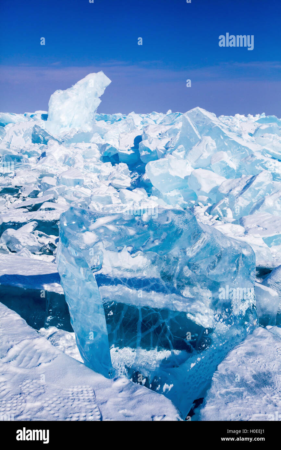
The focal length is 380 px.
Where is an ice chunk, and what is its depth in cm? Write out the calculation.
Location: (156, 295)
Endpoints: (60, 228), (228, 349)
Size in the image = sqrt((228 - 60)^2 + (349 - 228)^2) = 207 px
True size ≈ 95.0 cm
Distance = focal length * true size / size in the image = 380 * 95.0 / 207 = 174.4 cm
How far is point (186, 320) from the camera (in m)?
1.736
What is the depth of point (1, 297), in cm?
195.4
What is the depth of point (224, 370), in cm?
151.6
